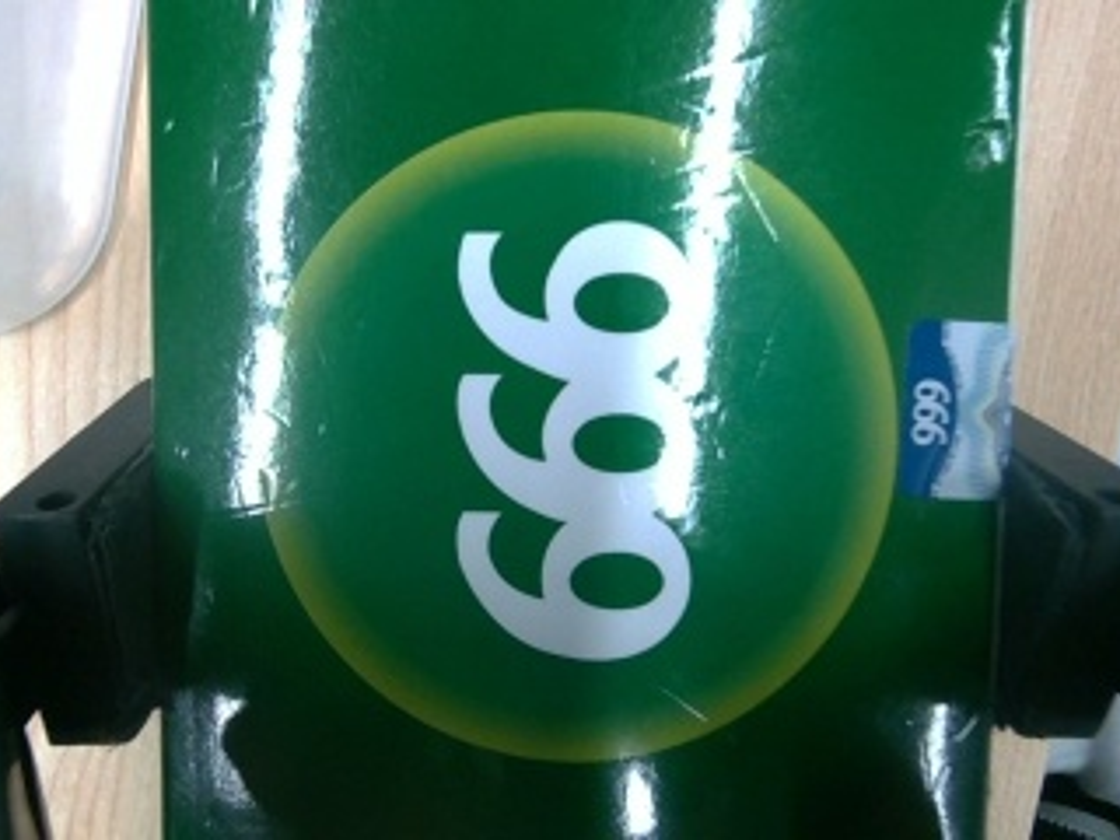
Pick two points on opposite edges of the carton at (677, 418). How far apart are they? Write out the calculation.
Real size ≈ 8.0 cm
Opposite edges: (159, 418), (1006, 418)
Size in pixels = 1006 - 159 = 847 px
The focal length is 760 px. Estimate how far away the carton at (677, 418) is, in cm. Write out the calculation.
Depth = focal length · real size / size in pixels = 760 · 8.0 / 847 = 7.2 cm
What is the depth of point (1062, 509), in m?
0.068
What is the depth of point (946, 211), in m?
0.069
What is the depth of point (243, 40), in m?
0.069
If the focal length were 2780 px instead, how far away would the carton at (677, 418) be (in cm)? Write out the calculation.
Depth = focal length · real size / size in pixels = 2780 · 8.0 / 847 = 26.3 cm
